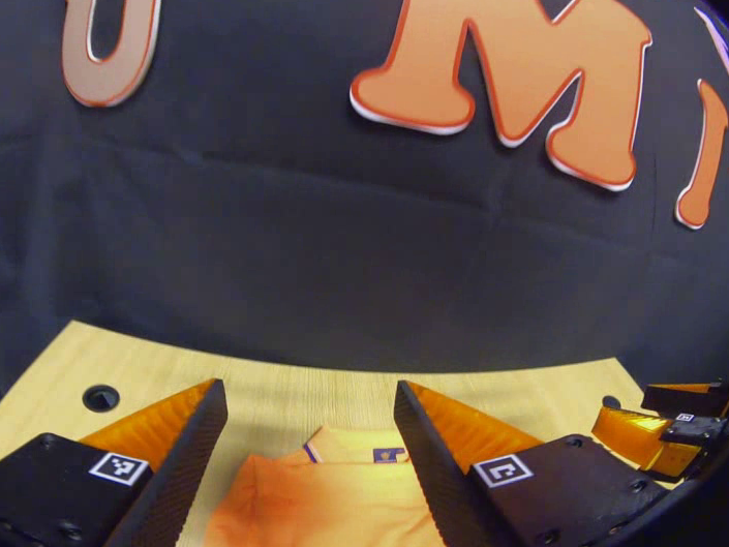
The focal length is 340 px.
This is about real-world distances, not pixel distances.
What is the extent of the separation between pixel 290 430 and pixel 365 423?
10.0 centimetres

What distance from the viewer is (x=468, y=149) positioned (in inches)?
11.90

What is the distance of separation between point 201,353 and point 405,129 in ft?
1.471

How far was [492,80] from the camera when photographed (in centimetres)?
25.4

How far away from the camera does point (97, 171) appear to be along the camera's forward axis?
0.300 m

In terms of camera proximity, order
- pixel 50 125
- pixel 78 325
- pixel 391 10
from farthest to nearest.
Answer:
pixel 78 325
pixel 50 125
pixel 391 10

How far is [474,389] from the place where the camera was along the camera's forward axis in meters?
0.491

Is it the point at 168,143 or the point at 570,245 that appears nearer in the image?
the point at 168,143

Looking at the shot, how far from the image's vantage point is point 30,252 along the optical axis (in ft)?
1.097

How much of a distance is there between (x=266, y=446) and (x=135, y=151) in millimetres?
432

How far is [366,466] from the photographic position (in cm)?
33.7

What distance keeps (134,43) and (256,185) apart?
250 mm

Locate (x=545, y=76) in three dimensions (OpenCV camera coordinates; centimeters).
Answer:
(20.2, -22.3, 24.9)

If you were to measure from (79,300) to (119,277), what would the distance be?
12.6cm

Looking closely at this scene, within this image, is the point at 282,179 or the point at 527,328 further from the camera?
the point at 527,328

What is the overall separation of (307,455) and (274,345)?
0.183 metres

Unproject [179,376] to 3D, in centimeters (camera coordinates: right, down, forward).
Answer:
(-25.7, 17.5, 40.0)

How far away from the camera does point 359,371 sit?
1.601 ft

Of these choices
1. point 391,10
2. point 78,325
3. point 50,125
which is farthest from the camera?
point 78,325

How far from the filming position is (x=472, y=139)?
0.970 ft

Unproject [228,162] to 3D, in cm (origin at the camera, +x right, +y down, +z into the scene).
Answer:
(-13.9, -13.0, 30.4)

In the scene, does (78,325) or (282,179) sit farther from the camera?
(78,325)

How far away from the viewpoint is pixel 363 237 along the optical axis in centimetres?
35.6
